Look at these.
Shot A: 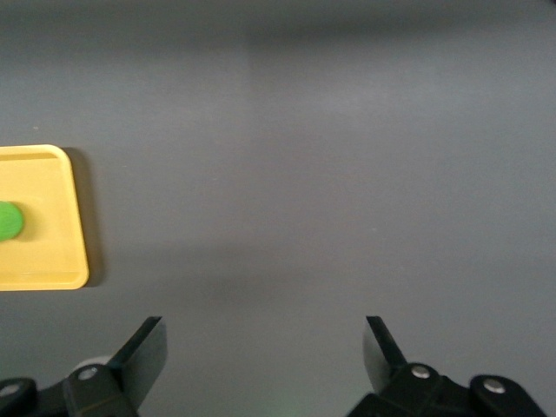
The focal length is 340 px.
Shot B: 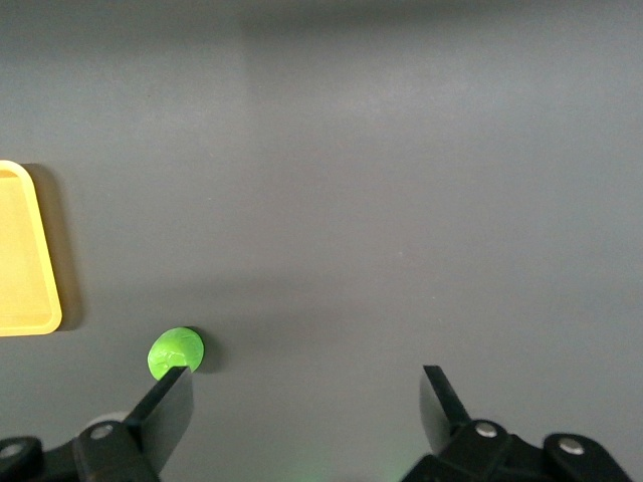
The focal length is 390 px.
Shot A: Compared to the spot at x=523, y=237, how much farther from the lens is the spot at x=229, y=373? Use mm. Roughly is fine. Around 90 millimetres, I think.
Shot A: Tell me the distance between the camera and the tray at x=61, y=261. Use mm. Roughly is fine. About 639 millimetres from the camera.
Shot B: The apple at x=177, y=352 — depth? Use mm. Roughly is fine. 556 millimetres.
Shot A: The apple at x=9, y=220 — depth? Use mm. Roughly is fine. Maybe 596 millimetres.
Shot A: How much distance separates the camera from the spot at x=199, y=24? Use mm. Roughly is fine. 543 millimetres, roughly.
